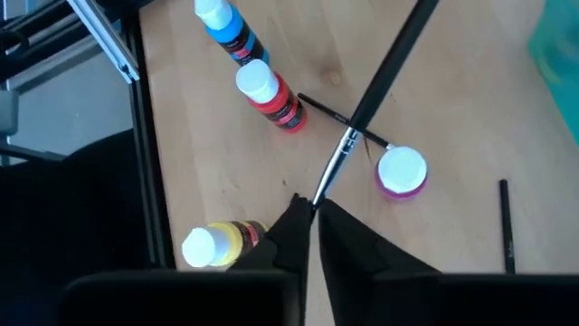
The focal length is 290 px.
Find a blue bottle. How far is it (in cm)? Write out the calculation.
Pixel: (228, 28)
Opposite edges: (217, 41), (245, 22)
Size in pixels = √((245 - 217)² + (41 - 22)²) = 34 px
Real size ≈ 3.1 cm
Distance from the camera = focal length · real size / size in pixels = 290 · 3.1 / 34 = 26.4 cm
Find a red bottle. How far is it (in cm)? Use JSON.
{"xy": [262, 85], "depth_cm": 21.3}
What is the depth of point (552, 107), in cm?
23.8
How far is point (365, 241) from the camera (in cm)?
7.2
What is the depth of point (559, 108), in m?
0.235
